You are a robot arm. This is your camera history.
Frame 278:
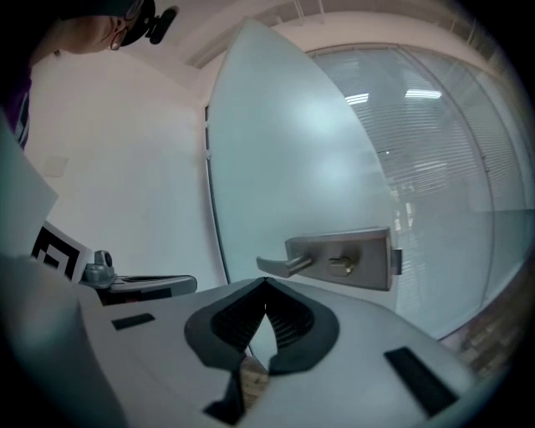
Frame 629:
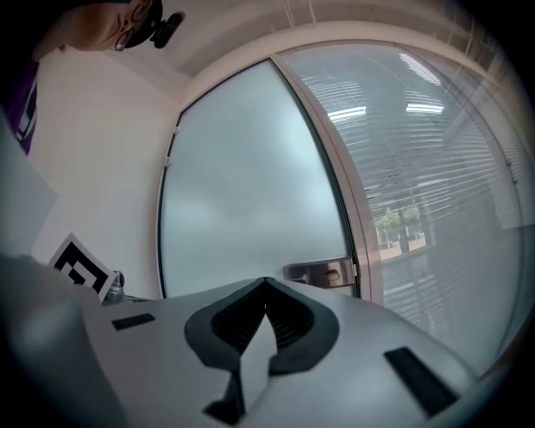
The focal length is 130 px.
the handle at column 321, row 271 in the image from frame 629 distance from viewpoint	10.9 in
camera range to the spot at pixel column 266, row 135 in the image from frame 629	16.3 in
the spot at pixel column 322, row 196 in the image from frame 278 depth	22.8 in
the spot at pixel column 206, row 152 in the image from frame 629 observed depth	21.0 in
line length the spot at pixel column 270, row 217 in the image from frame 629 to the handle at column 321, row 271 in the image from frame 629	7.7 in
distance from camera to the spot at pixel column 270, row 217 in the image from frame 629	14.1 in
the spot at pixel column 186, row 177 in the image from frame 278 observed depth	29.0 in
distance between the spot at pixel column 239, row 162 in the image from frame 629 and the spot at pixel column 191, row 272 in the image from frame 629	19.0 in
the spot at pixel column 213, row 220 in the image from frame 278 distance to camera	32.7 in
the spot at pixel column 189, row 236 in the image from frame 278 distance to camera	26.9 in
